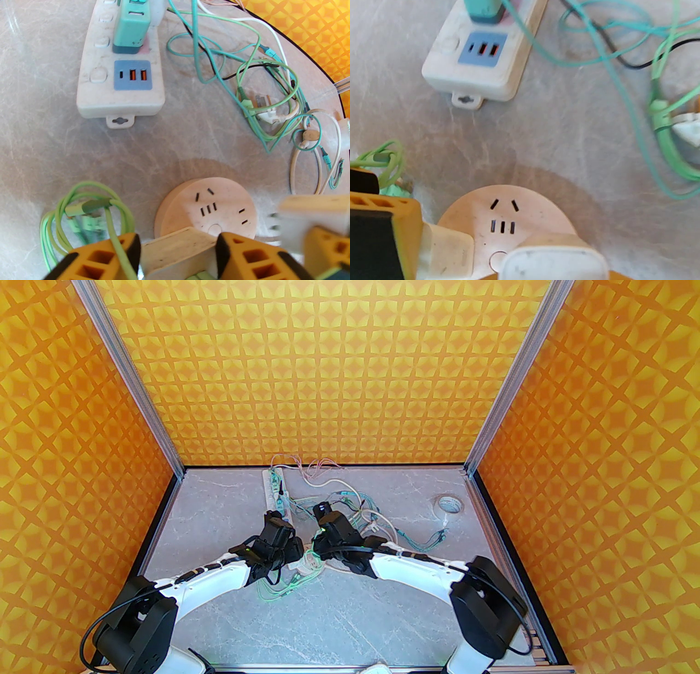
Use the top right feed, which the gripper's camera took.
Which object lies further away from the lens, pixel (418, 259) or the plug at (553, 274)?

Pixel (418, 259)

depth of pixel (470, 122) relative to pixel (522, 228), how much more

Approximately 6.5 centimetres

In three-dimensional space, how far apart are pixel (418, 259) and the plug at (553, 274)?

Approximately 9.1 centimetres

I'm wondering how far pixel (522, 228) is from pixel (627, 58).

Approximately 16.2 centimetres

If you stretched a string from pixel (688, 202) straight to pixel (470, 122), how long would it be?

Approximately 18.0 centimetres

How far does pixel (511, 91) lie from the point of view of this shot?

Approximately 23.5 centimetres

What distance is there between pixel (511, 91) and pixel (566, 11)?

Approximately 10.1 centimetres

